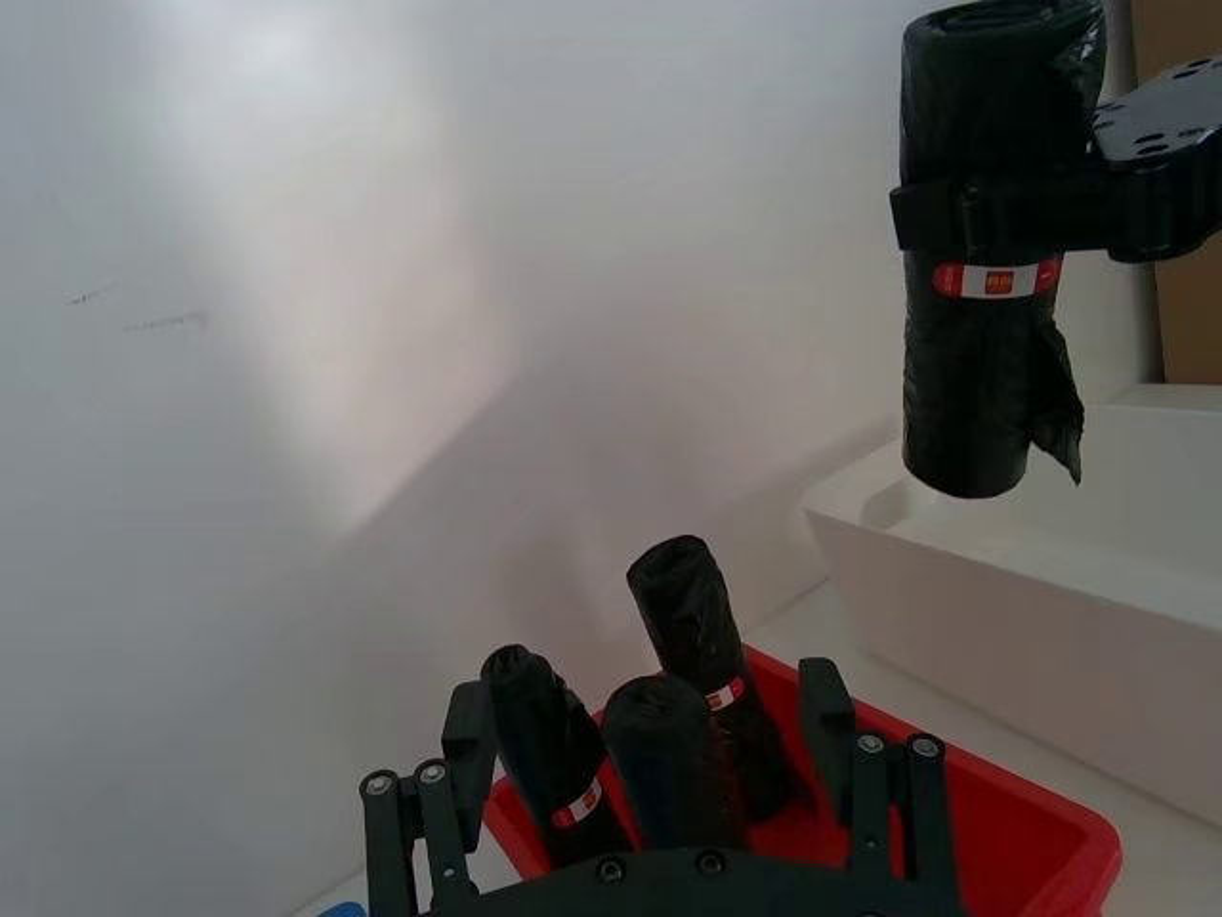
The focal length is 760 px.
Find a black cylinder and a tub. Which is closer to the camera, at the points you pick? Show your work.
Black cylinder: pixel (663, 740), depth ~ 25.2 cm
Tub: pixel (1058, 602), depth ~ 34.0 cm
Depths: 25.2 < 34.0
Answer: black cylinder
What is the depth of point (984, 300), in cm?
21.8
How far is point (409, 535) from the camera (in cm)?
47.0
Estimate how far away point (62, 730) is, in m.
0.395
